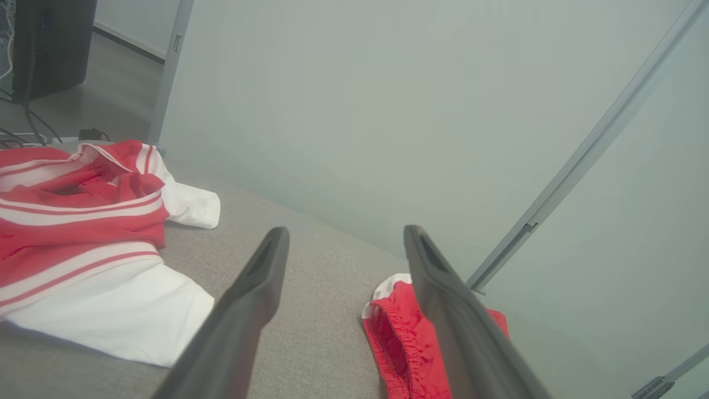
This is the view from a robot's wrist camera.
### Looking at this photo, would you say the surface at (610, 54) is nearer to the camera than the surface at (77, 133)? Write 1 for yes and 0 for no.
1

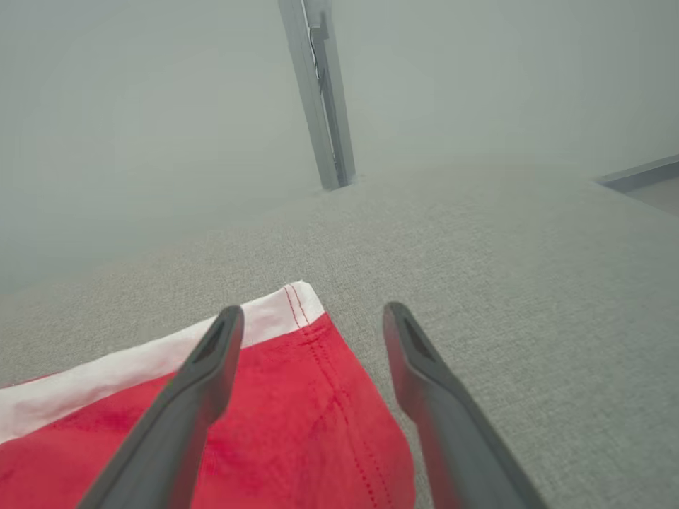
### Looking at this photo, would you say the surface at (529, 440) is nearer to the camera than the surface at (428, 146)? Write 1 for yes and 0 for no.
1

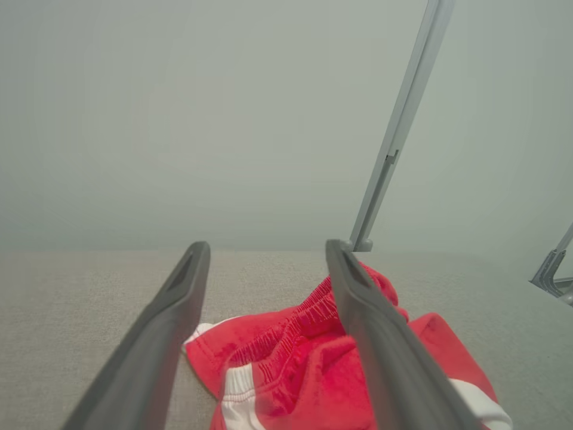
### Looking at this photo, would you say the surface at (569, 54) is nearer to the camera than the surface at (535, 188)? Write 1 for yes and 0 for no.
1

